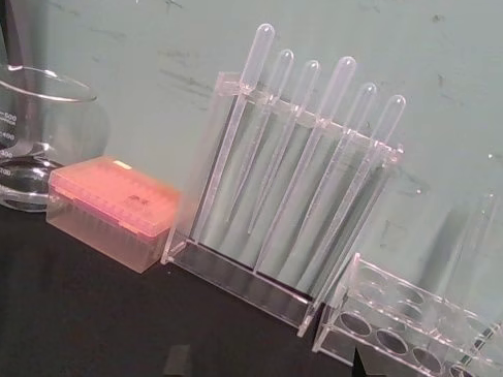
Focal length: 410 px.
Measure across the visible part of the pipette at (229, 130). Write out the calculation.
True span ~ 20.9 cm
Edge pixels: (196, 223), (269, 23)
Apparent span = sqrt((269 - 196)**2 + (223 - 23)**2) = 213 px
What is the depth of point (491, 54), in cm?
31.8
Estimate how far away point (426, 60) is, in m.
0.33
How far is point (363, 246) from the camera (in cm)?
40.4
